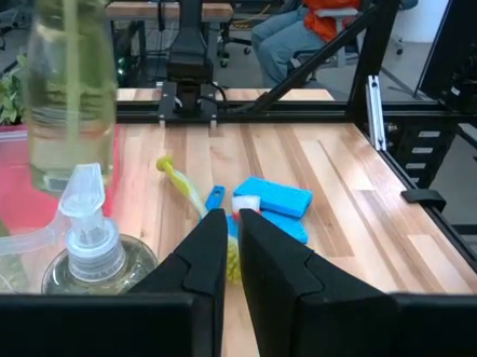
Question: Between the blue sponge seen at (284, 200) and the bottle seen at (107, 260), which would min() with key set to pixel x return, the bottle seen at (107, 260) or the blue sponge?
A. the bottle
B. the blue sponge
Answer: A

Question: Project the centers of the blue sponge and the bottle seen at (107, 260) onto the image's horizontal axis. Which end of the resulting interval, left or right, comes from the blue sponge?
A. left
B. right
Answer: B

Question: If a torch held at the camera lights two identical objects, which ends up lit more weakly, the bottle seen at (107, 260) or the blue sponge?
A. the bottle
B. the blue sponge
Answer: B

